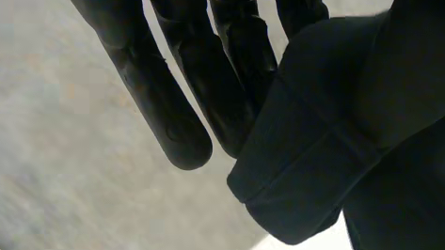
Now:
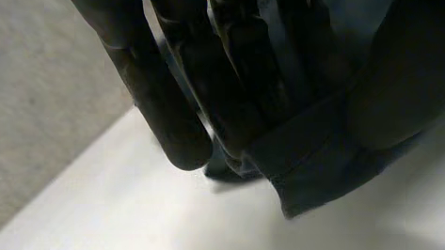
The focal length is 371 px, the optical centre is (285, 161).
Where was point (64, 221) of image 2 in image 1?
out of view
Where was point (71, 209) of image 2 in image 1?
out of view
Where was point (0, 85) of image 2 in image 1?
[223, 190]
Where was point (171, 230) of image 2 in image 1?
out of view
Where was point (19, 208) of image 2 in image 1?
out of view
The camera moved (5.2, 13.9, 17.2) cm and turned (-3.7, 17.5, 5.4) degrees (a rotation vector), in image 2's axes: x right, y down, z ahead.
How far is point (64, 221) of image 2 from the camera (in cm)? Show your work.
Match in image 1: out of view, so can't triangulate
Depth by eye ~ 39.3 cm
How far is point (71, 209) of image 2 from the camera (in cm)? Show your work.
Match in image 1: out of view, so can't triangulate
Depth by eye ~ 41.2 cm
